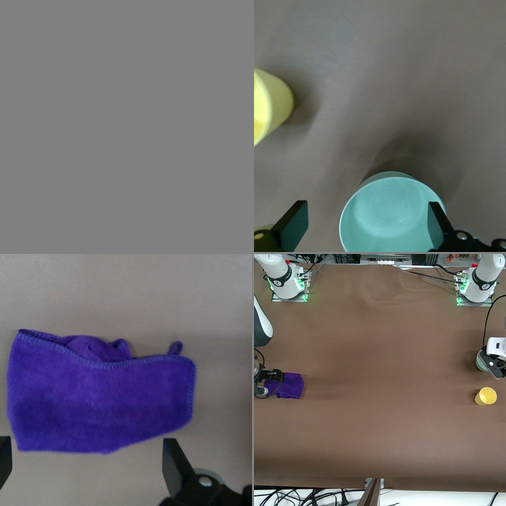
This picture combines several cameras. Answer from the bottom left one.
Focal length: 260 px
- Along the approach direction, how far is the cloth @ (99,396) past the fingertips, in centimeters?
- Roughly 8.7 centimeters.
